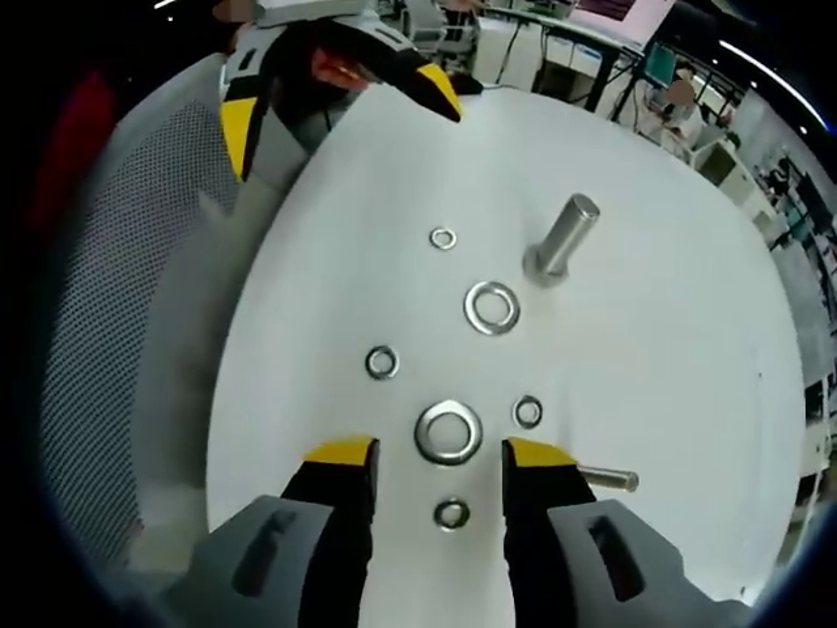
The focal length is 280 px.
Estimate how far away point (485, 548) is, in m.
0.113
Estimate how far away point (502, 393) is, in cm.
14.8
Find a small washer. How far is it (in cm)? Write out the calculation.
Pixel: (379, 373)
Opposite edges: (377, 346), (386, 379)
Span in the image = √((386 - 377)² + (379 - 346)²) = 34 px
True span ≈ 1.9 cm
Depth = focal length · true span / span in the image = 280 · 1.9 / 34 = 15.6 cm
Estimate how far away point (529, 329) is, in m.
0.164
